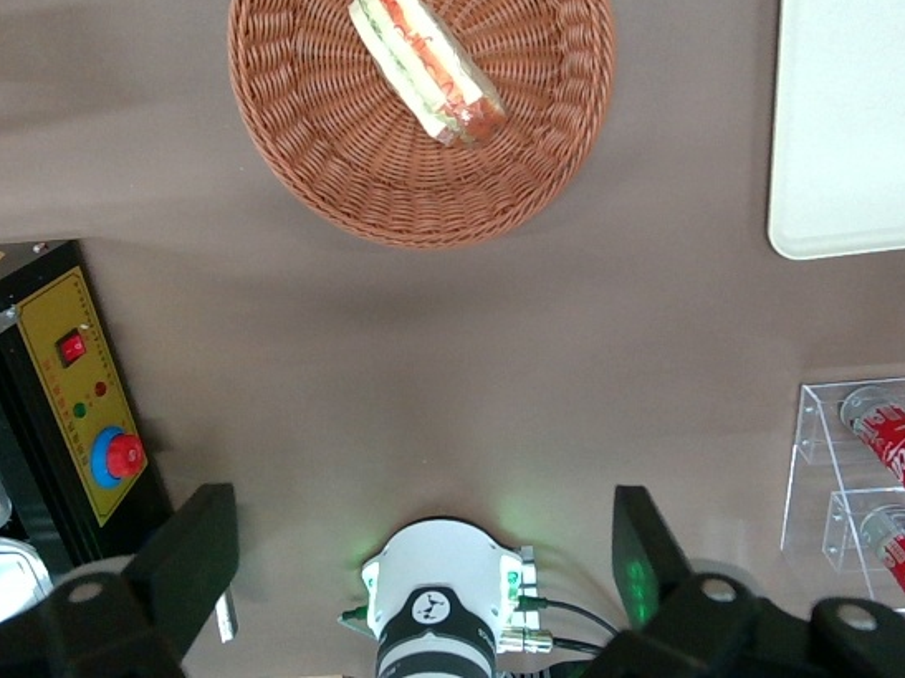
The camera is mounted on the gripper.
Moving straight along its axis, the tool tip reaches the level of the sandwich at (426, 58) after 12.1 in.
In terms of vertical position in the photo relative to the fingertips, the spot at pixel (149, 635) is further down.
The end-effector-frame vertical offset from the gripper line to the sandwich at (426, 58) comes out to 6.4 in up.
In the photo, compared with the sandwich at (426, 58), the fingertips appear lower.
